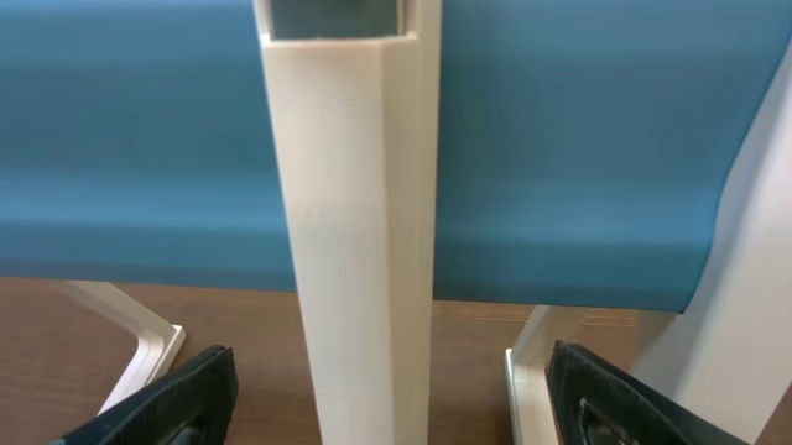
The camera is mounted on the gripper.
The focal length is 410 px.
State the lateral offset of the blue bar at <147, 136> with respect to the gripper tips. left 60 mm
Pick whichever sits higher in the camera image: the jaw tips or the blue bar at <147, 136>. the blue bar at <147, 136>
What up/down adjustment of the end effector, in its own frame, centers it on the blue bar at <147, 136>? up 47 mm
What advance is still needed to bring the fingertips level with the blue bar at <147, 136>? about 22 mm
